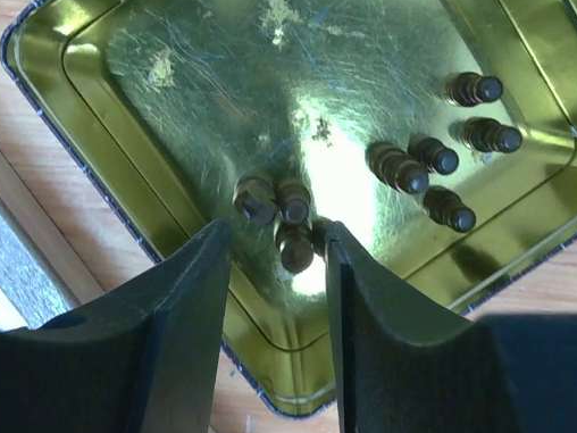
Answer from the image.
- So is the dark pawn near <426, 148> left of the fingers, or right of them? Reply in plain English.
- Measured against the claw, the dark pawn near <426, 148> lies right.
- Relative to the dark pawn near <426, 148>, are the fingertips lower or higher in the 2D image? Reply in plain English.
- In the 2D image, the fingertips appear lower than the dark pawn near <426, 148>.
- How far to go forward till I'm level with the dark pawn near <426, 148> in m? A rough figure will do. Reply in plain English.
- To be level with the dark pawn near <426, 148>, the gripper must still advance 0.06 meters.
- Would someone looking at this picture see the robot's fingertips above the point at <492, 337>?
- Yes.
